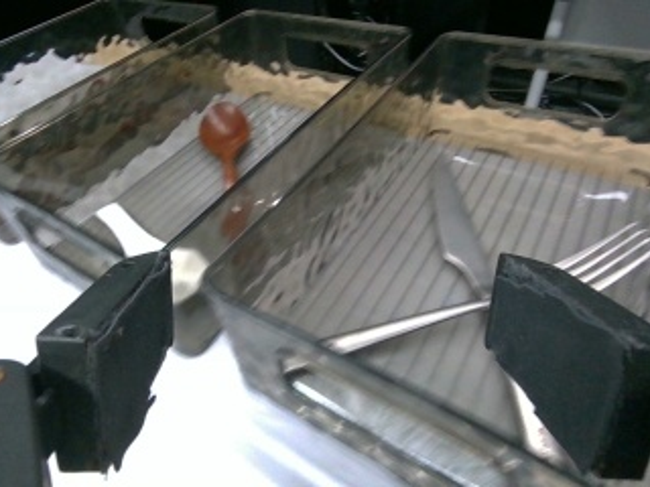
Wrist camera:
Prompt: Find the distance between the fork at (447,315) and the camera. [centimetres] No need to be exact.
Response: 23 centimeters

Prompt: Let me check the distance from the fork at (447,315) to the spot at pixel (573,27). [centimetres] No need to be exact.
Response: 145 centimeters

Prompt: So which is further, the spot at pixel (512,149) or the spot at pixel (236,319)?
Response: the spot at pixel (512,149)

